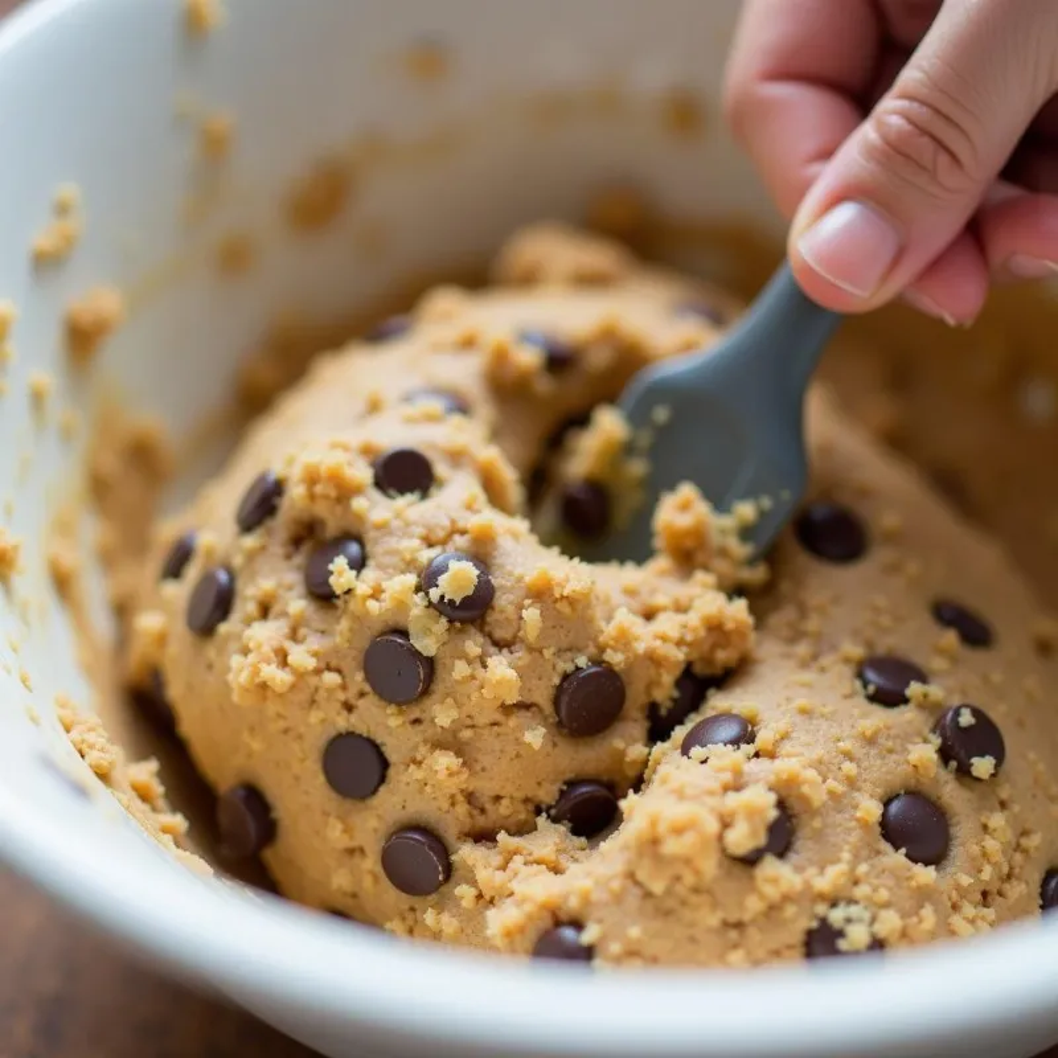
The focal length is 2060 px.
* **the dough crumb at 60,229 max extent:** 0.015 m
